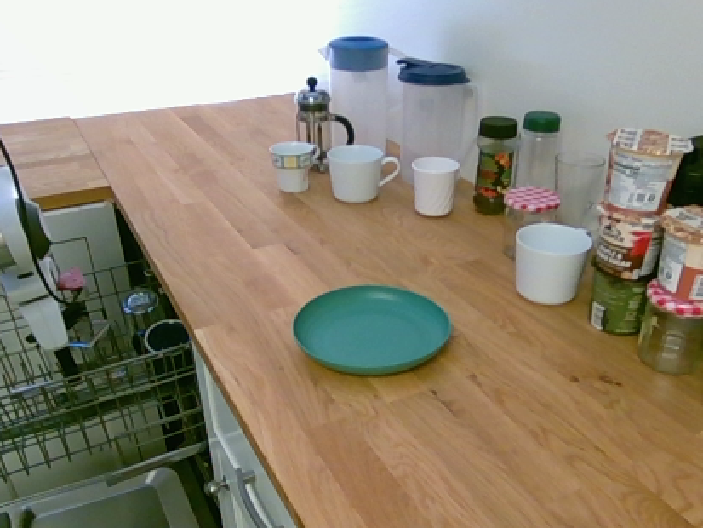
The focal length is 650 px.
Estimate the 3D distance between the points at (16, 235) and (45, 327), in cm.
14.9
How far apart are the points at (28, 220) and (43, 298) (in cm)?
12.8
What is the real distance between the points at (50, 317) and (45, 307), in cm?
1.6
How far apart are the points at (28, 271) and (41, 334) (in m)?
0.094
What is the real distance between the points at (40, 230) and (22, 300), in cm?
11.6
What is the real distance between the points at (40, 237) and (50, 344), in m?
0.165
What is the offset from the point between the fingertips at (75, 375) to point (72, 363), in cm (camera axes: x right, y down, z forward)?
0.5, -2.1, -2.4
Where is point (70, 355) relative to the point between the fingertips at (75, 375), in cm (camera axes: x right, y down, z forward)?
0.7, -3.5, -3.3
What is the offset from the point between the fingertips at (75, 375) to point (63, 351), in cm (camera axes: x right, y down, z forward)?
0.0, -4.0, -4.1
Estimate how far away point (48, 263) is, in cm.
96.6
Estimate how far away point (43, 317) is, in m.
0.934
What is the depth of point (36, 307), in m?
0.929
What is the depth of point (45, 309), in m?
0.933
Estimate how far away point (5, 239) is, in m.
0.842
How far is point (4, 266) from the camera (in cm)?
86.3
